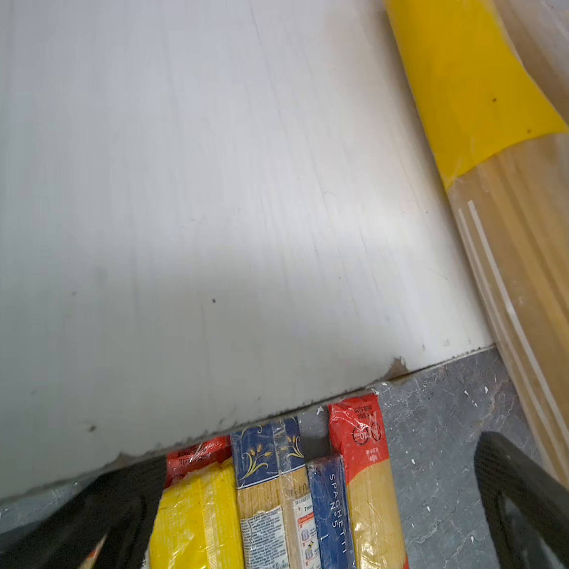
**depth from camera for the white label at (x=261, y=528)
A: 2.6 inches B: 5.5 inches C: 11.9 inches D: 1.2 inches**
C

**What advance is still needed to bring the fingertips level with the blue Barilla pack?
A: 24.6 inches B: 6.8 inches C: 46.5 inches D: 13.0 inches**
B

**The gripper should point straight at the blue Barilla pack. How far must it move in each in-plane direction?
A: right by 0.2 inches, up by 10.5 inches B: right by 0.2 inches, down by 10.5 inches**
B

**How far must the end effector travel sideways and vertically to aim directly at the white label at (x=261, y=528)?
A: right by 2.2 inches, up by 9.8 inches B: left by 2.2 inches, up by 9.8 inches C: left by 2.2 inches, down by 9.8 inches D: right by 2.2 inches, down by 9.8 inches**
C

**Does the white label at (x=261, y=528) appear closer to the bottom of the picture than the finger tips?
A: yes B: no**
A

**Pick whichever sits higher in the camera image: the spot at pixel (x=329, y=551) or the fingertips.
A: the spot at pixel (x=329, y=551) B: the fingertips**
B

